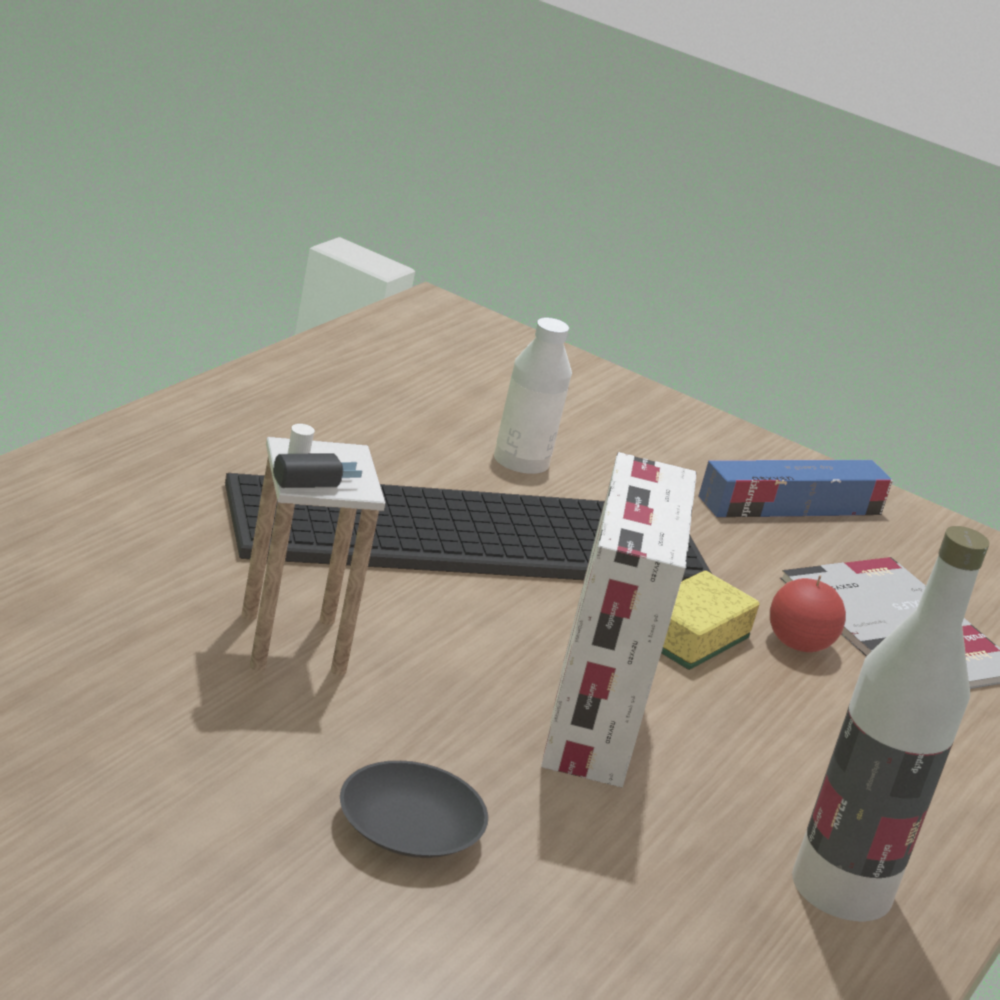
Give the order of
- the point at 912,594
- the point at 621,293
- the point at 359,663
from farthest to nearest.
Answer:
the point at 621,293 > the point at 912,594 > the point at 359,663

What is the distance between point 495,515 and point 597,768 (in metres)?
0.372

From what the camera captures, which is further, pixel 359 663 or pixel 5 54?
pixel 5 54

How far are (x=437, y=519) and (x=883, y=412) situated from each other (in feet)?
8.491

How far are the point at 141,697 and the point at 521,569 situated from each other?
404 mm

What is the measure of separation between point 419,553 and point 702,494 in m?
0.359

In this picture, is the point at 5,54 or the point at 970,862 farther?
the point at 5,54

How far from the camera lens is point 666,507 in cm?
152.6

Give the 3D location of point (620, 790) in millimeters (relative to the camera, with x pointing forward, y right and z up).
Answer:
(1538, 92, -221)

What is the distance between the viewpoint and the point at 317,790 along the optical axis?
1462 millimetres

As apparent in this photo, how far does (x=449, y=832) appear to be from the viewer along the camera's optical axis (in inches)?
56.83

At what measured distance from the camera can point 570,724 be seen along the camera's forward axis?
1.522 m

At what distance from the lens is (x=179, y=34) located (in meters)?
5.576

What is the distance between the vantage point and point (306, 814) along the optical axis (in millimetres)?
1435

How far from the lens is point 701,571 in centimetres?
183.9

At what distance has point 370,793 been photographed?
145.9 centimetres

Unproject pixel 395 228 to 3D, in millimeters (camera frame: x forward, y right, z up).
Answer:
(4614, -239, 620)

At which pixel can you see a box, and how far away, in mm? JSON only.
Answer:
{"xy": [794, 488], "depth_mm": 1988}
